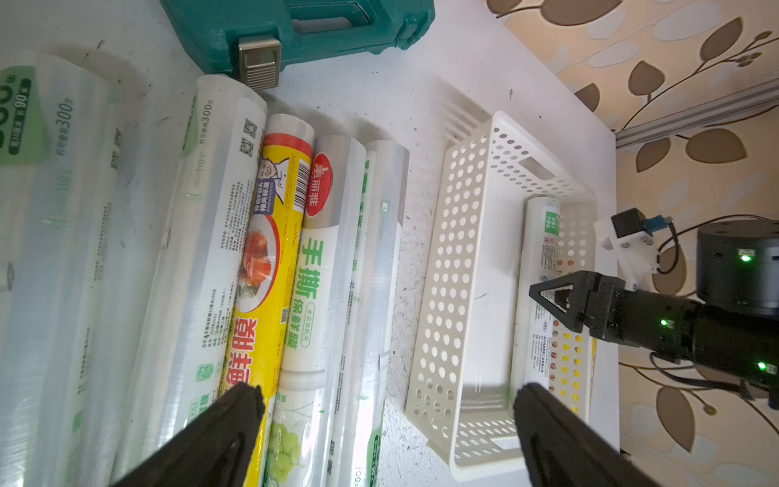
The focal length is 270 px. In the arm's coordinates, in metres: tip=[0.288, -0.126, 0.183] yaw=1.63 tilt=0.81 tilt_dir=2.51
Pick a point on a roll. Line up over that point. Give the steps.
Roll: at (177, 372)
Going straight down, the gripper lands at: (287, 330)
Gap right in the picture ≈ -0.067 m
Gap up in the picture ≈ -0.014 m
Picture right, in the arm's axes = (cos(yaw), sin(yaw)) = (cos(1.63), sin(1.63)) = (-0.059, 0.998)
Picture up, in the arm's axes = (-sin(yaw), cos(yaw)) = (-0.998, -0.059)
Move = gap right × picture right + gap up × picture up = -0.067 × (-0.059, 0.998) + (-0.014) × (-0.998, -0.059) = (0.018, -0.066) m
Target = tip + move = (0.288, -0.126) + (0.018, -0.066) = (0.306, -0.192) m
Length of the move = √(0.018² + (-0.066)²) = 0.068 m
Lined up before the move (within 0.02 m)? 0.068 ≥ 0.02, so no
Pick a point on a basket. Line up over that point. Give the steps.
Basket: at (501, 169)
Going straight down, the gripper lands at: (287, 330)
Gap right in the picture ≈ 0.279 m
Gap up in the picture ≈ 0.178 m
Picture right, in the arm's axes = (cos(yaw), sin(yaw)) = (cos(1.63), sin(1.63)) = (-0.059, 0.998)
Picture up, in the arm's axes = (-sin(yaw), cos(yaw)) = (-0.998, -0.059)
Move = gap right × picture right + gap up × picture up = 0.279 × (-0.059, 0.998) + 0.178 × (-0.998, -0.059) = (-0.194, 0.268) m
Target = tip + move = (0.288, -0.126) + (-0.194, 0.268) = (0.094, 0.142) m
Length of the move = √((-0.194)² + 0.268²) = 0.331 m
Lined up before the move (within 0.02 m)? 0.331 ≥ 0.02, so no
